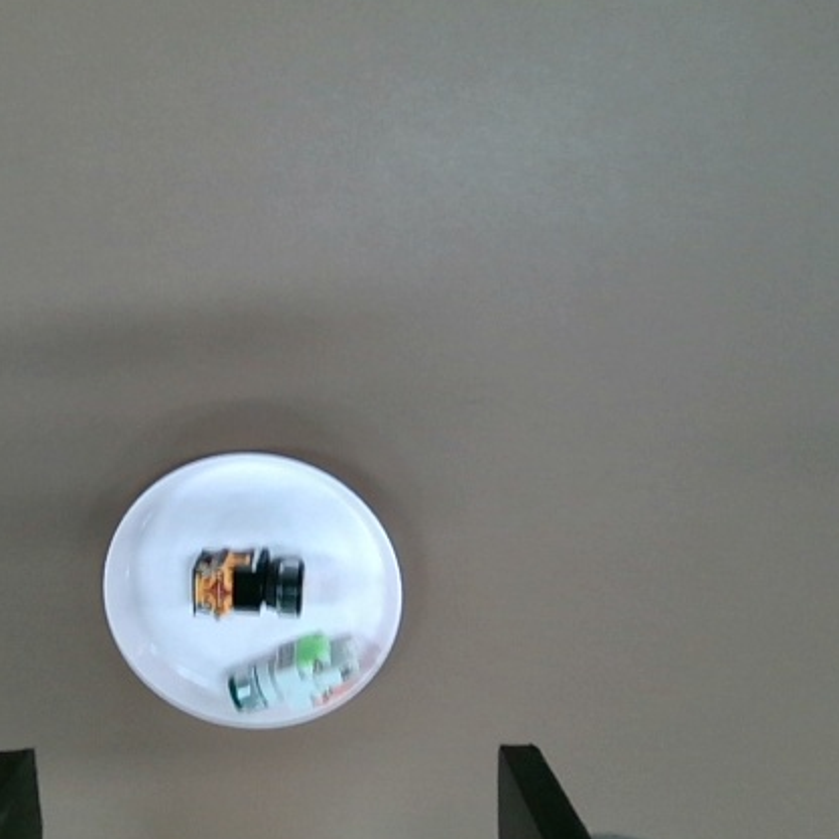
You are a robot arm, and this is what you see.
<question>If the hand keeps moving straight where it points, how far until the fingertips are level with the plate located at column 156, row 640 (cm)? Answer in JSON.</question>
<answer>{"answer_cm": 33.2}</answer>
